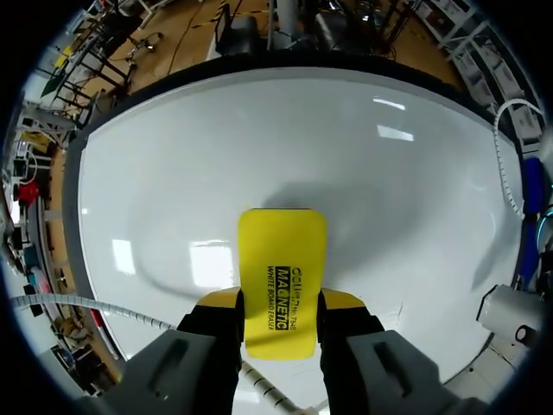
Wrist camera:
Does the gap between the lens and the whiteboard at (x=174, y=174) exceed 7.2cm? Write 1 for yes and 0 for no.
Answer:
1
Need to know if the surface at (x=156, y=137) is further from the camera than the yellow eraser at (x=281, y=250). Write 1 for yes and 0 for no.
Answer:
1
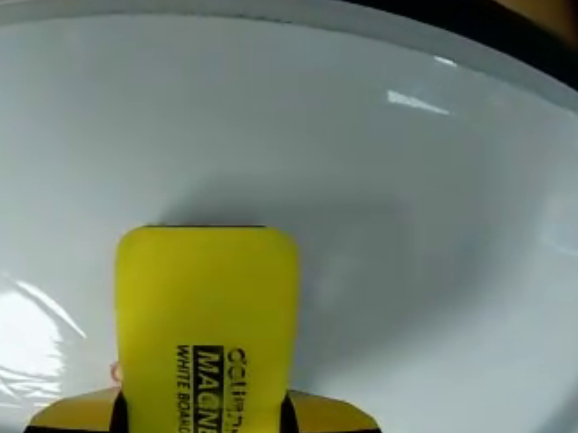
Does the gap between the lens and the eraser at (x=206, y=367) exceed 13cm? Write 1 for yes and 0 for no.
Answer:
0
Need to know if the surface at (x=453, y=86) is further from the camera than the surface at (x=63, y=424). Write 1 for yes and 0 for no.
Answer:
1
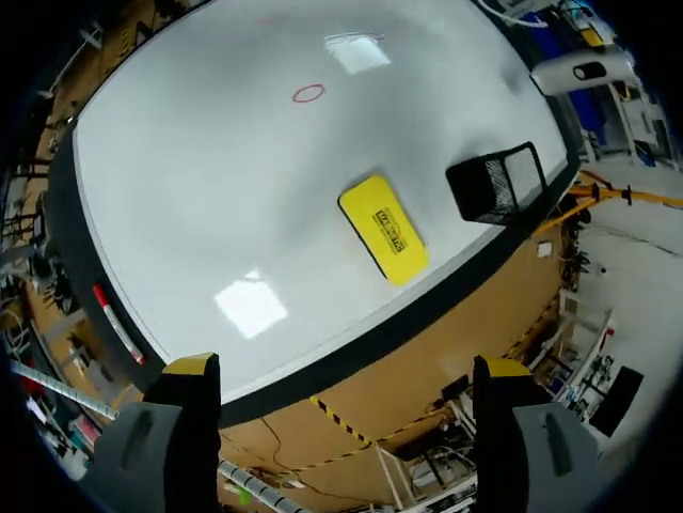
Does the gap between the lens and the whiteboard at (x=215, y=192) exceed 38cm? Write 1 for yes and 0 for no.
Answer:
0
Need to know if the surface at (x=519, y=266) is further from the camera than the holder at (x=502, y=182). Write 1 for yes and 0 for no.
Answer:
1
